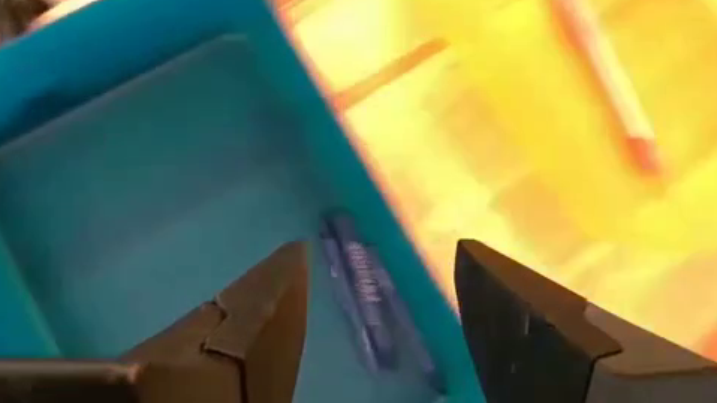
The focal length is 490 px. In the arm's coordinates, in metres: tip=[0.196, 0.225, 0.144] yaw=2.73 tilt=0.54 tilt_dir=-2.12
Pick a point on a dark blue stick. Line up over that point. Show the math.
Dark blue stick: at (361, 298)
Going straight down, the gripper lands at: (343, 268)
Offset right in the picture ≈ 0.009 m
Offset up in the picture ≈ -0.017 m
Picture right, in the arm's axes = (cos(yaw), sin(yaw)) = (cos(2.73), sin(2.73)) = (-0.916, 0.400)
Picture up, in the arm's axes = (-sin(yaw), cos(yaw)) = (-0.400, -0.916)
Move = offset right · picture right + offset up · picture up = 0.009 · (-0.916, 0.400) + (-0.017) · (-0.400, -0.916) = (-0.001, 0.019) m
Goal = tip + move = (0.196, 0.225) + (-0.001, 0.019) = (0.195, 0.244) m
Distance to move = √((-0.001)² + 0.019²) = 0.019 m
Lined up before the move (within 0.02 m)? 0.019 < 0.02, so yes
